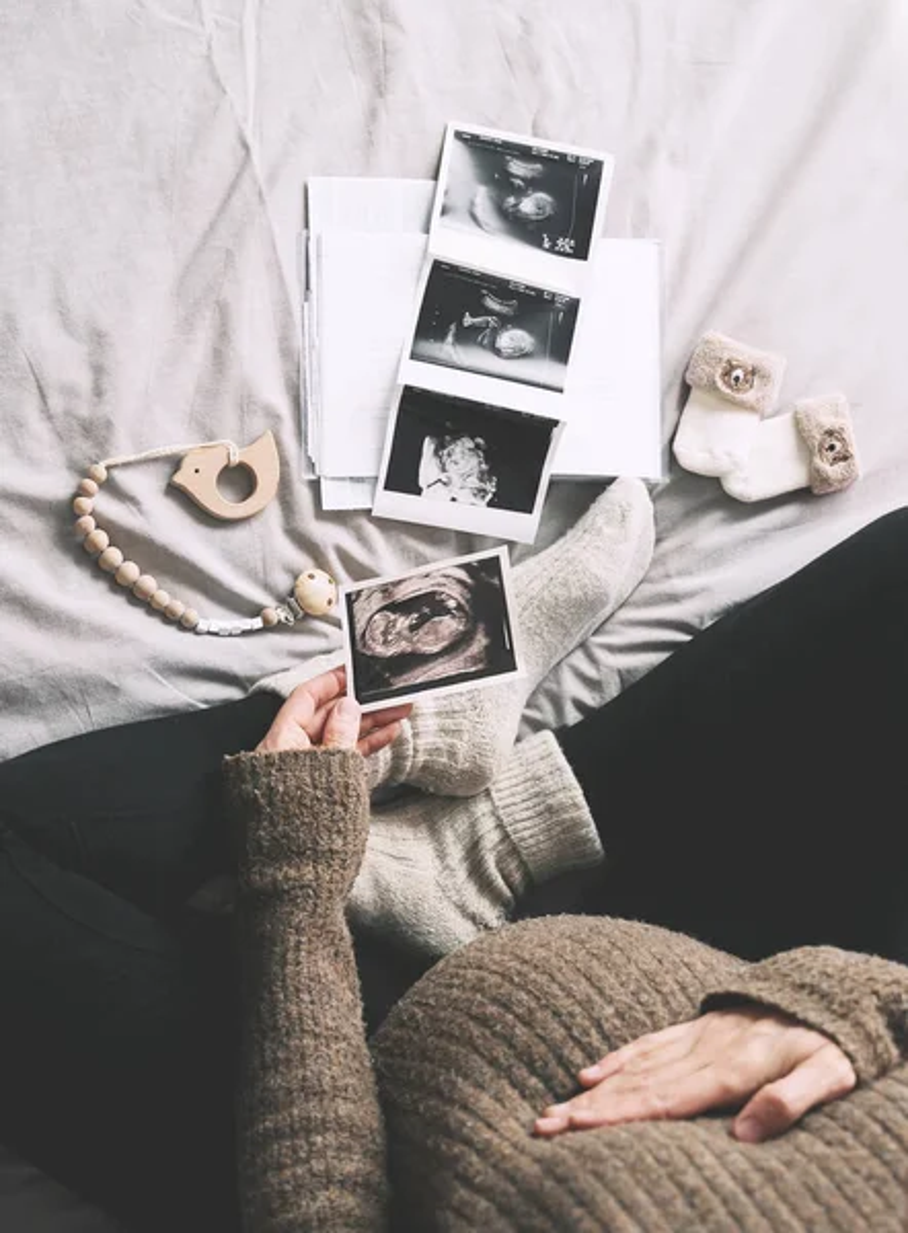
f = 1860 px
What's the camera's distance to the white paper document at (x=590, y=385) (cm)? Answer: Roughly 119 cm.
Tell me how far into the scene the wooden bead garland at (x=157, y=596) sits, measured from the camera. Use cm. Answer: It's about 112 cm away.
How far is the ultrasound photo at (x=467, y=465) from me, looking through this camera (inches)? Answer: The ultrasound photo at (x=467, y=465) sits about 46 in away.
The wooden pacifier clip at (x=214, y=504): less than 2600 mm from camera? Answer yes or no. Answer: yes
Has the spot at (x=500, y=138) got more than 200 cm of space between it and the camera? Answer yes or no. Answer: no
